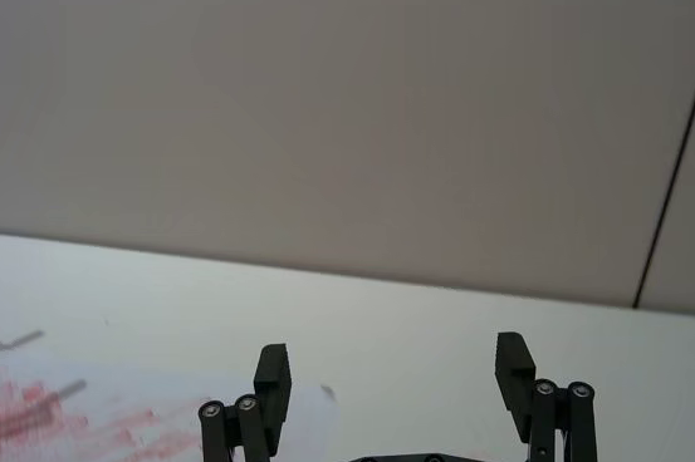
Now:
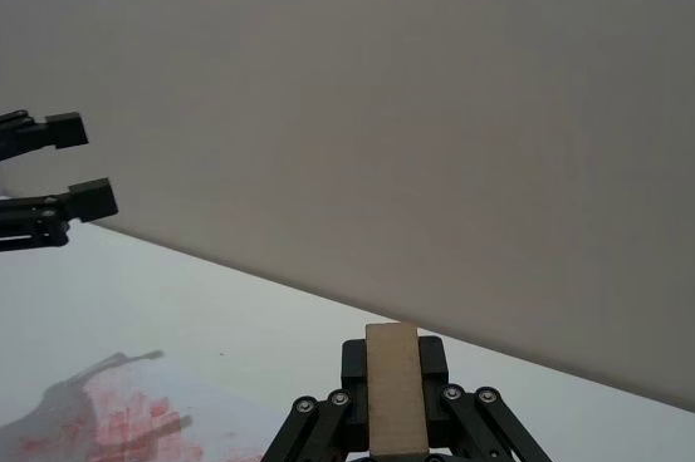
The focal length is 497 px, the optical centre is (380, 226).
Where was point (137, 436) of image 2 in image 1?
[12, 419]
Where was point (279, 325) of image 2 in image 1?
[152, 299]
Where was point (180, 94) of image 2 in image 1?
[9, 81]
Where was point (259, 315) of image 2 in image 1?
[130, 294]
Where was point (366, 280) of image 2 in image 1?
[233, 247]
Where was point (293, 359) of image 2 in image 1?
[170, 326]
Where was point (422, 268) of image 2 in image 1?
[284, 226]
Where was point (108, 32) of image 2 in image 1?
out of view
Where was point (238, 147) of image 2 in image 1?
[84, 132]
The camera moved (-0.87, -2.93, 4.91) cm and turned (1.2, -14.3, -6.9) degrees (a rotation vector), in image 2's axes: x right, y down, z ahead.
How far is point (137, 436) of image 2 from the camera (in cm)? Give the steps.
Same point in image 1: (12, 419)
Lens distortion: small
With the camera's turn undone = (12, 419) rotated by (-1.2, 14.3, 6.9) degrees = (158, 371)
Disparity in y = 371 - 436 = -65 px
Pixels from centre = 371 - 226 = 145 px
Depth = (focal length · move down - pixels from centre · move ahead) / disparity = (497 · (-2.93) - 145 · 4.91) / (-65) = (-1456.21 - 711.95) / (-65) = -2168.16 / (-65) = 33.4 cm
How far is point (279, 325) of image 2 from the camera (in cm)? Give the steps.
Same point in image 1: (152, 299)
Lens distortion: small
With the camera's turn undone = (152, 299) rotated by (-1.2, 14.3, 6.9) degrees = (282, 285)
Disparity in y = 285 - 325 = -40 px
Pixels from centre = 285 - 226 = 59 px
Depth = (focal length · move down - pixels from centre · move ahead) / disparity = (497 · (-2.93) - 59 · 4.91) / (-40) = (-1456.21 - 289.69) / (-40) = -1745.9 / (-40) = 43.6 cm
